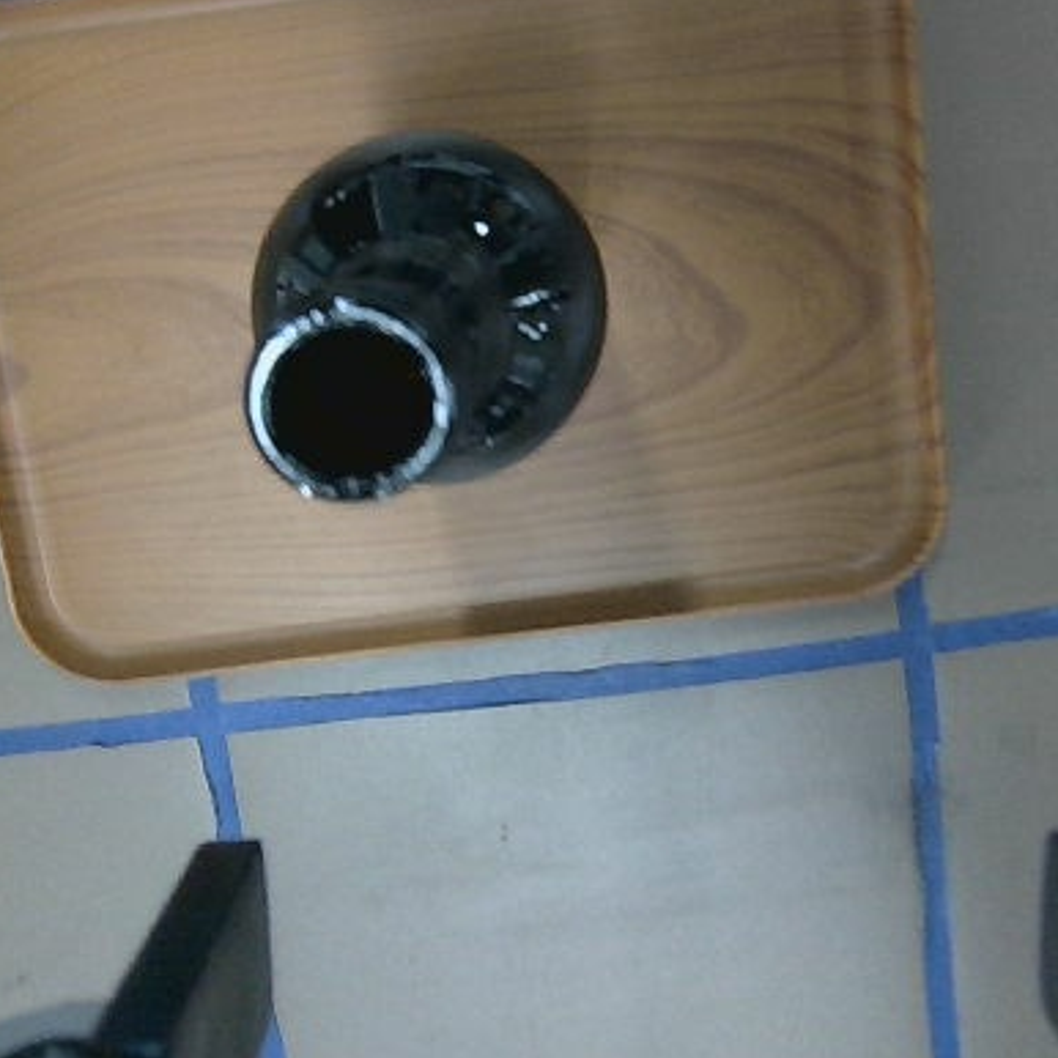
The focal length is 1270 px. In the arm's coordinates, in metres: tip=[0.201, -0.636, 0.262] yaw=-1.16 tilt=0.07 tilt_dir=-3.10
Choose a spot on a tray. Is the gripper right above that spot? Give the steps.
Tray: at (694, 64)
Where the gripper would land: (603, 451)
Gap right in the image ~ 0.030 m
Gap up in the image ~ 0.123 m
Image right, in the arm's axes = (cos(yaw), sin(yaw)) = (cos(-1.16), sin(-1.16)) = (0.399, -0.917)
Image up, in the arm's axes = (-sin(yaw), cos(yaw)) = (0.917, 0.399)
Move = gap right * image right + gap up * image up = 0.030 * (0.399, -0.917) + 0.123 * (0.917, 0.399) = (0.125, 0.022) m
Goal = tip + move = (0.201, -0.636) + (0.125, 0.022) = (0.326, -0.614) m
Length of the move = sqrt(0.125**2 + 0.022**2) = 0.127 m
Lined up (within 0.02 m)? 0.127 >= 0.02, so no
